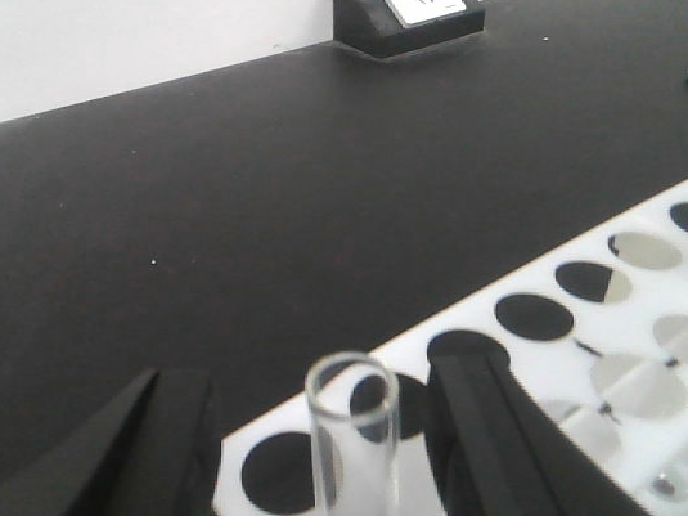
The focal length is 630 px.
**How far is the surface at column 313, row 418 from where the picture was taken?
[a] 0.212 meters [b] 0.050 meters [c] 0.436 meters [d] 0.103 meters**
[d] 0.103 meters

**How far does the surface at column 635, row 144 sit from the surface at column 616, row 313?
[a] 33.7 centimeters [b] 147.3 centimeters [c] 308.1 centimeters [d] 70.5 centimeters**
[a] 33.7 centimeters

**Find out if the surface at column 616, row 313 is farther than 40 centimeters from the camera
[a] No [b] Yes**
[a] No

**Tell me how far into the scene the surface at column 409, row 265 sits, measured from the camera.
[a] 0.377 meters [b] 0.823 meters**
[a] 0.377 meters

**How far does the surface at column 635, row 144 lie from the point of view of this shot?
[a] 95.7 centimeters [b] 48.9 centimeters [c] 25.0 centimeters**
[b] 48.9 centimeters

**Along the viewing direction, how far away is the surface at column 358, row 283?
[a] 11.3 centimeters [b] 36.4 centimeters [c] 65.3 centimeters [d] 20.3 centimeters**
[b] 36.4 centimeters

